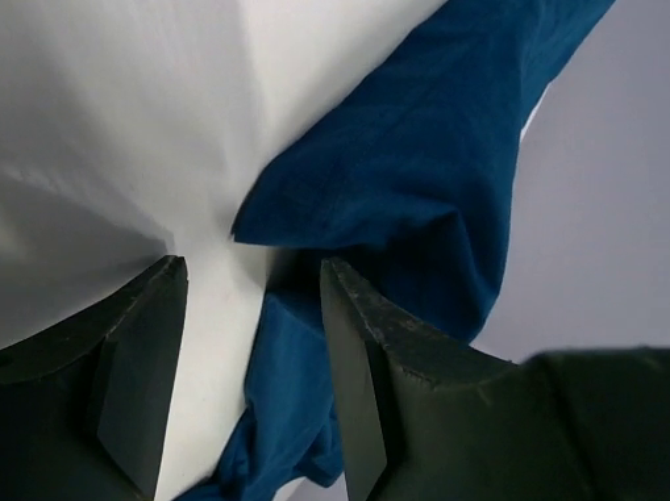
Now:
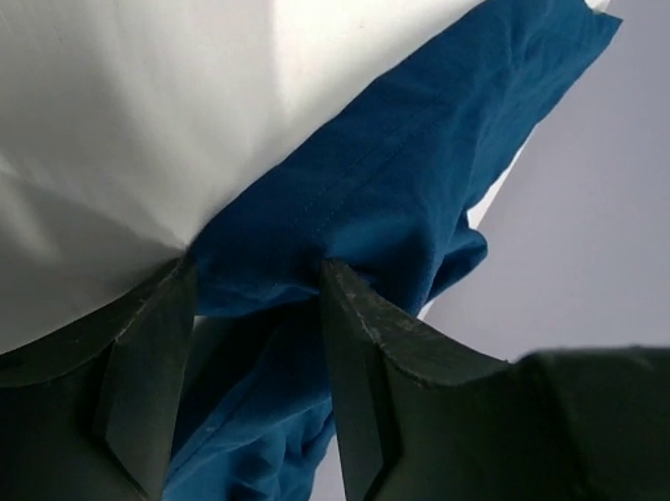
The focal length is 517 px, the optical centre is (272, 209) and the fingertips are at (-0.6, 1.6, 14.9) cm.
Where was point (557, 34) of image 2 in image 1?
out of view
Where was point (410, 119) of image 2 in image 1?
[447, 52]
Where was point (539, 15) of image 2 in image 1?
out of view
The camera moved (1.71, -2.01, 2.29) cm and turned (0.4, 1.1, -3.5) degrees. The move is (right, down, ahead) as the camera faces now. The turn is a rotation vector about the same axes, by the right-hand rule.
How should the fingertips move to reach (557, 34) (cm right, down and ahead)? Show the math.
Match in image 1: out of view, so can't triangulate
Estimated depth ≈ 27.2 cm
Right of the camera ≈ 15.2 cm
Down from the camera ≈ -9.3 cm
From the fingertips = (right, down, depth) - fingertips = (15.2, -9.3, 27.2) - (-0.6, 1.6, 14.9) = (15.8, -10.9, 12.3) cm
Between the fingers? no
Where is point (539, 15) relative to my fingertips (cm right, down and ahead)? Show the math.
Match in image 1: out of view, so can't triangulate
Estimated depth ≈ 22.1 cm
Right of the camera ≈ 11.6 cm
Down from the camera ≈ -8.4 cm
From the fingertips = (right, down, depth) - fingertips = (11.6, -8.4, 22.1) - (-0.6, 1.6, 14.9) = (12.2, -10.0, 7.2) cm
Between the fingers? no
